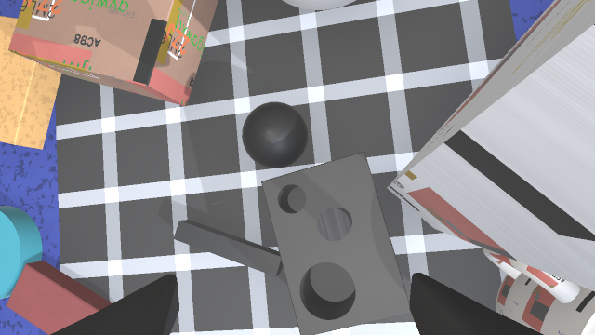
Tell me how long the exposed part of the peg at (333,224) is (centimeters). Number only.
2.9

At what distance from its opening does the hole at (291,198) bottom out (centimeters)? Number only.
2.7

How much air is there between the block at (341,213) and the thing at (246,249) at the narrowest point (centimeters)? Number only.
0.9

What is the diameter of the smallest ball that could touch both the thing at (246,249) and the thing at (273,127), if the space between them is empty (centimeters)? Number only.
5.3

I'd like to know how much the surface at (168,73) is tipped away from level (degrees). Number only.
90

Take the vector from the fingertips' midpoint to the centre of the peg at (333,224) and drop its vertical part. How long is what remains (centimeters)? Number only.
1.9

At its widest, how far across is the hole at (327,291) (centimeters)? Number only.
3.0

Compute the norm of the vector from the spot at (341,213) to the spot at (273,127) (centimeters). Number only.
7.7

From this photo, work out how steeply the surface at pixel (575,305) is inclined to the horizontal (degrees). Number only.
90

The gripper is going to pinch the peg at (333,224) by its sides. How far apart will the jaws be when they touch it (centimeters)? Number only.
1.5

